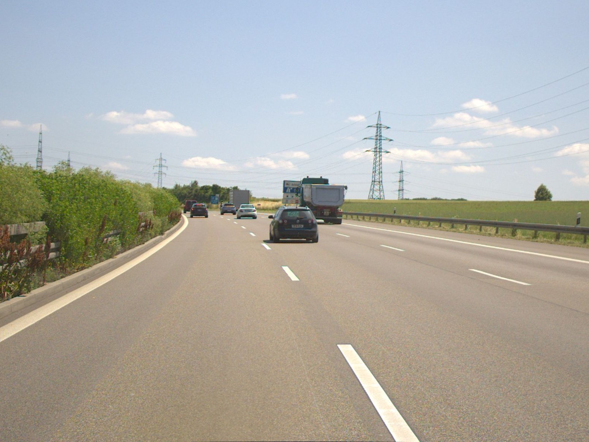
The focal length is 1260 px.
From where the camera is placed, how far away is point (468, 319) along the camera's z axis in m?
16.6

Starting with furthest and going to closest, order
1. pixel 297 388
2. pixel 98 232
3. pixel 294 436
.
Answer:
pixel 98 232
pixel 297 388
pixel 294 436

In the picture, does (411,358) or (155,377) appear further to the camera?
(411,358)

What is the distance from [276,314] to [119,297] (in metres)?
3.90

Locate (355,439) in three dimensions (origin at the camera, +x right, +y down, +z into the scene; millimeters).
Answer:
(393, 1402, 8150)

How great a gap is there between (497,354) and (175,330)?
4113 mm

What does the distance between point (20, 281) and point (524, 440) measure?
12119mm

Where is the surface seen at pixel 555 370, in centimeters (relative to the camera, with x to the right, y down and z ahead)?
(237, 135, 1150)

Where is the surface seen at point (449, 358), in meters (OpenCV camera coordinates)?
(1.50, 1.33, 12.24)

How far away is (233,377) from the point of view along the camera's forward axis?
11.1m

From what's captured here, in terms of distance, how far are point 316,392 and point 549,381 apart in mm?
2103

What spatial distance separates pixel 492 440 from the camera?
8.06 meters

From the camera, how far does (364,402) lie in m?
9.66

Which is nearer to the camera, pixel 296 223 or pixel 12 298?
pixel 12 298

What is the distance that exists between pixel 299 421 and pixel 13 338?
20.1 feet

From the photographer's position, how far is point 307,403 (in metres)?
9.65

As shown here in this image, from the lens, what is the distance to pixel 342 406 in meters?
9.60

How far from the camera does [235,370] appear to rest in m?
11.5

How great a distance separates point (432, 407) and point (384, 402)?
389 millimetres

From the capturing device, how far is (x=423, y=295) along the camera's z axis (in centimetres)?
2078

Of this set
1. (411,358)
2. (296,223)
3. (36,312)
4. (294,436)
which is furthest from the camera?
(296,223)

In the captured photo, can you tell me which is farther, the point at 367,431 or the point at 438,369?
the point at 438,369

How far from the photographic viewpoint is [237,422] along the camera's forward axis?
28.8 feet
